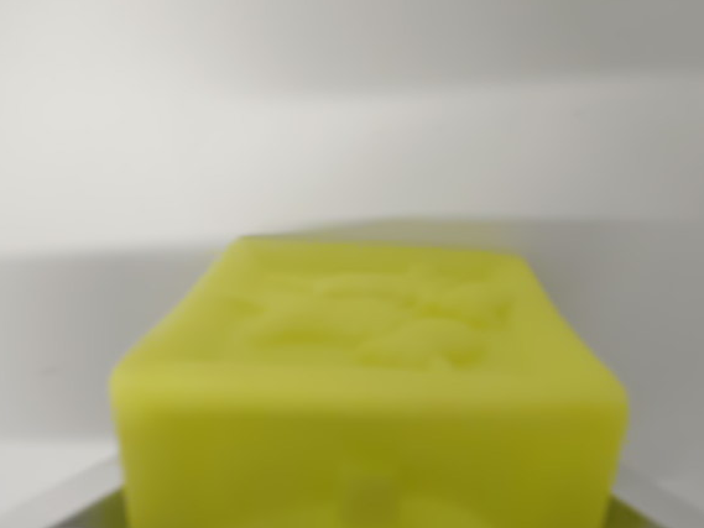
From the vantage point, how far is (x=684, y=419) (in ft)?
0.400

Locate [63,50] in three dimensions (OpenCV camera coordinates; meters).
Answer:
(-0.048, -0.036, 0.107)

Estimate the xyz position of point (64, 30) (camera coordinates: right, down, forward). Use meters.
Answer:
(-0.048, -0.039, 0.106)

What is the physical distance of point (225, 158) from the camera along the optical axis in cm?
11.1

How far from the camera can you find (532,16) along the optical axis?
0.101 meters

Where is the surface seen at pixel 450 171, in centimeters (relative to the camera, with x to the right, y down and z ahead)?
(1.7, -1.6, 11.0)

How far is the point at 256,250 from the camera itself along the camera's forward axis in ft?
0.324

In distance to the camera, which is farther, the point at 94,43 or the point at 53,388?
the point at 53,388

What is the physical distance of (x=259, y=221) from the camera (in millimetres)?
114

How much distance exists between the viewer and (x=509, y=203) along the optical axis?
0.111 meters

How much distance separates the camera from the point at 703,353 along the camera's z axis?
11.8 cm

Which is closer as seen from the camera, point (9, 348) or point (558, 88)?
point (558, 88)

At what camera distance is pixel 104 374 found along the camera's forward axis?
12.5cm

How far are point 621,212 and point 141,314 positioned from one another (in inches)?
3.56

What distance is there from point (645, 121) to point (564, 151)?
1.4 cm

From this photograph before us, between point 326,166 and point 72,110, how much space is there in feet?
0.146

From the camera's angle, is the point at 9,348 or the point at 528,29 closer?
the point at 528,29

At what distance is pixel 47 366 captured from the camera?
0.125 metres

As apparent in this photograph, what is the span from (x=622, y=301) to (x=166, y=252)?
8.5 cm

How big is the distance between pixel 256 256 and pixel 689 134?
7.6 centimetres
